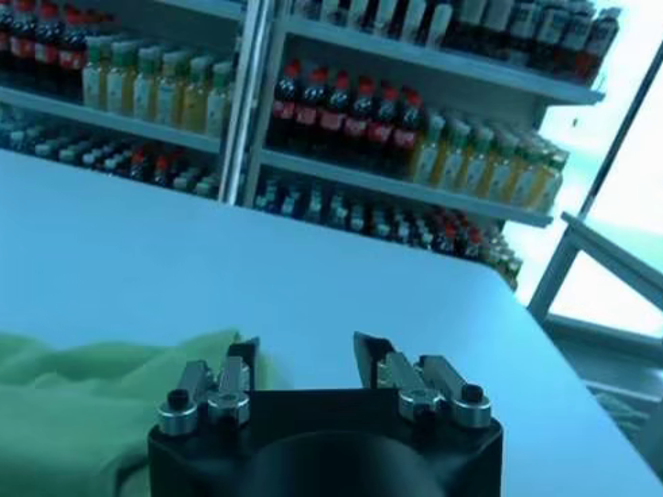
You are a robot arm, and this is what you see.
1. Figure out whether the surface at x=489, y=335 or the surface at x=636, y=165 is nearer the camera.
the surface at x=489, y=335
2. Figure out whether the surface at x=147, y=274 or the surface at x=50, y=84 is nearer the camera.
the surface at x=147, y=274
3. Figure out whether the surface at x=498, y=281 or the surface at x=524, y=70 is nearer the camera.
the surface at x=498, y=281
4. For this image, determine the depth of the surface at x=408, y=272. In cm, please.
56.0 cm
5. If I drew a straight line from the surface at x=489, y=335 to the surface at x=50, y=84, how long would it be? In cm, please.
137.0 cm
